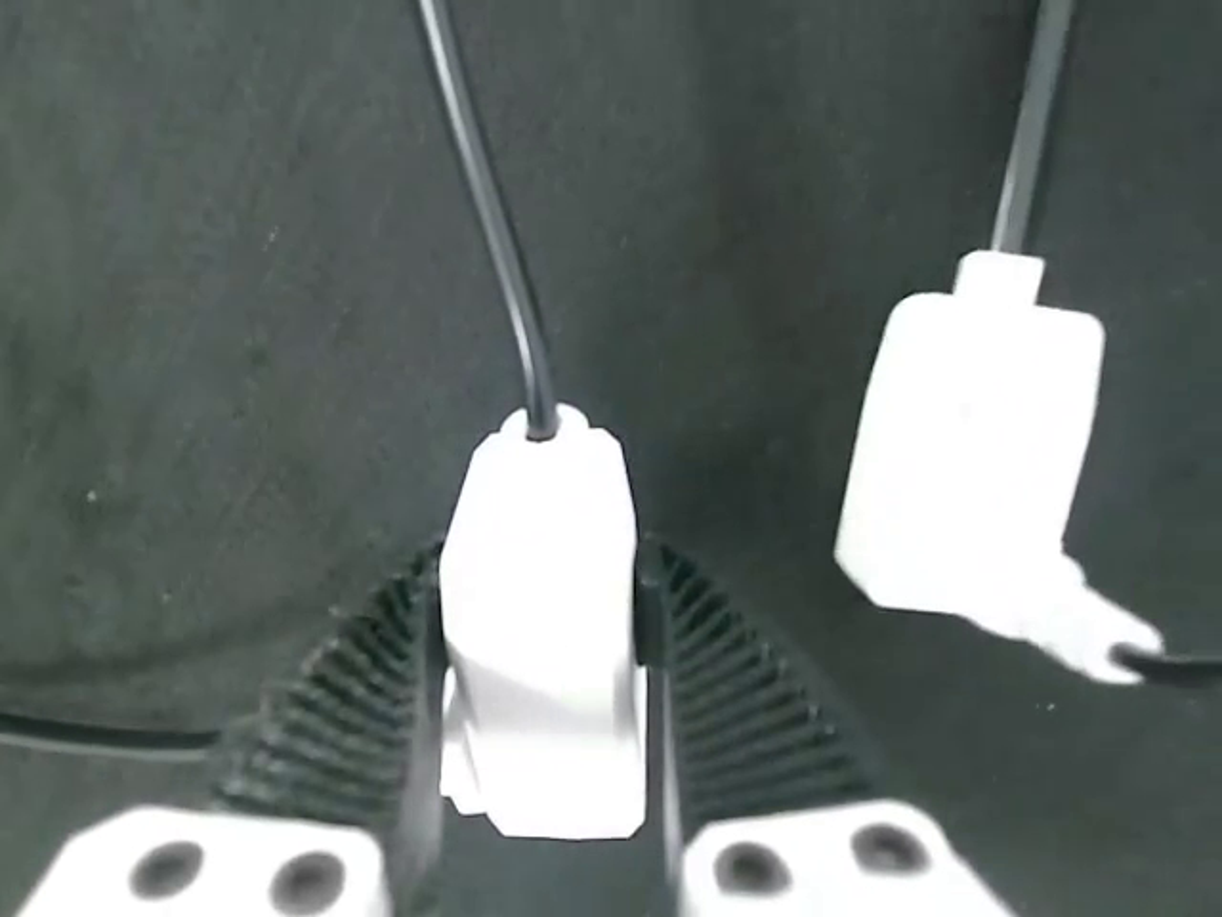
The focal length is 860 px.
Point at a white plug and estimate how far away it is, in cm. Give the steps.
Position in the image: (543, 661)
Opposite edges: (444, 623), (633, 621)
Apparent span = sqrt((633 - 444)**2 + (623 - 621)**2) = 189 px
True span ~ 2.4 cm
Distance from the camera = focal length * true span / apparent span = 860 * 2.4 / 189 = 10.9 cm
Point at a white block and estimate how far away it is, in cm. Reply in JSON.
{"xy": [974, 469], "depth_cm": 12.2}
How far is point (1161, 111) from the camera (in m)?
0.135
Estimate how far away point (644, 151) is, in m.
0.136
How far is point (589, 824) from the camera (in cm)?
12.2
